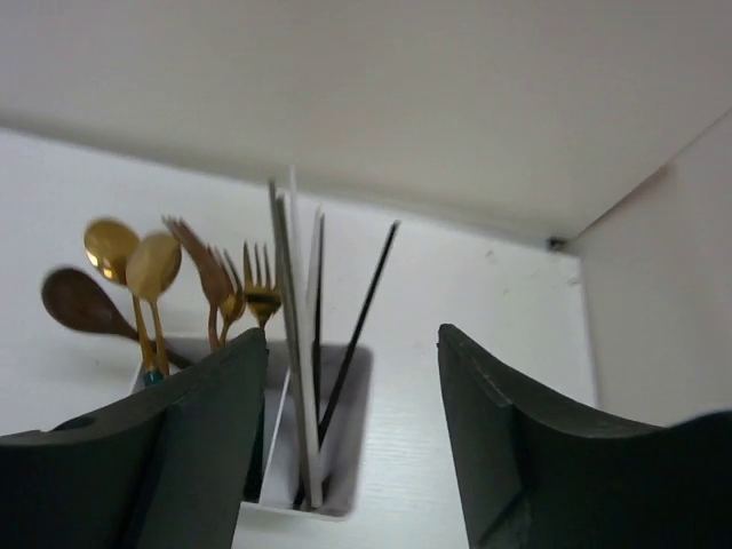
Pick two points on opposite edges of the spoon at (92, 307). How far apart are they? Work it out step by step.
Real size ≈ 2.7 cm
Edges: (72, 329), (106, 294)
Size in the image = sqrt((106 - 72)^2 + (329 - 294)^2) = 49 px
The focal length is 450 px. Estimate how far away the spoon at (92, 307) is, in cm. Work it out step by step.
Distance from the camera = focal length * real size / size in the image = 450 * 2.7 / 49 = 24.8 cm
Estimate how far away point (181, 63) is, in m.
0.359
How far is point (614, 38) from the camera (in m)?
0.311
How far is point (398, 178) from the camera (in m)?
0.466
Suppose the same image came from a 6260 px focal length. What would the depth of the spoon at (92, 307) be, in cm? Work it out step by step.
Distance from the camera = focal length * real size / size in the image = 6260 * 2.7 / 49 = 344.9 cm
